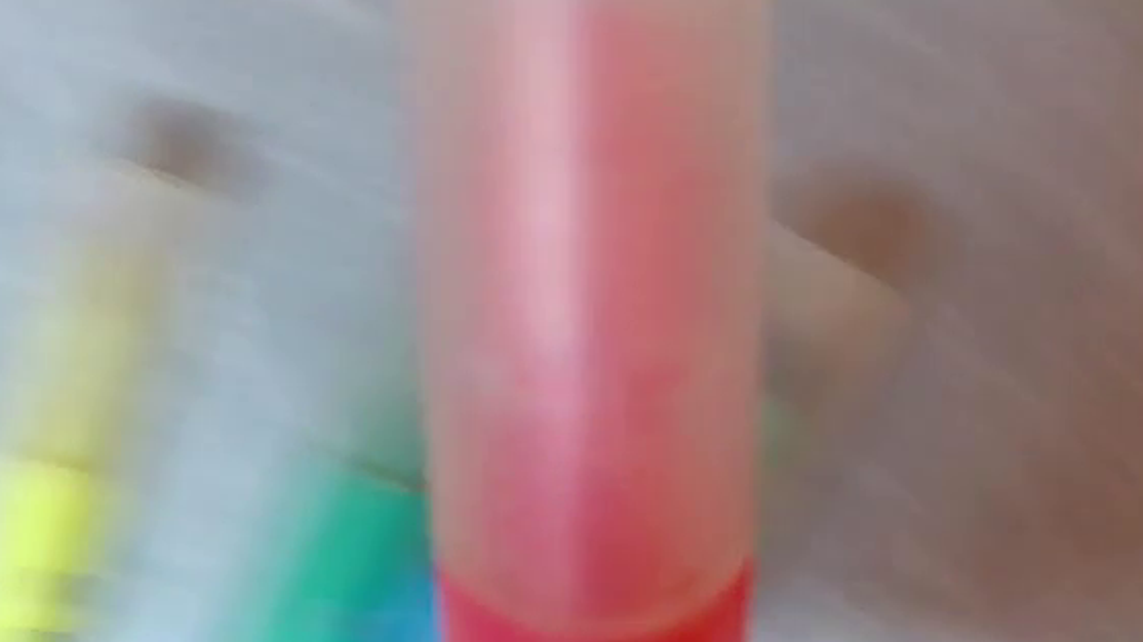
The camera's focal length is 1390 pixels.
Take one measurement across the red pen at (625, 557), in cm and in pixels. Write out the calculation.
True span ≈ 1.4 cm
Opposite edges: (438, 557), (750, 557)
Span in pixels = 750 − 438 = 312 px
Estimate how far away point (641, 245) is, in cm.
5.2
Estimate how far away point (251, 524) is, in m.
0.163
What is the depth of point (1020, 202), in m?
0.142
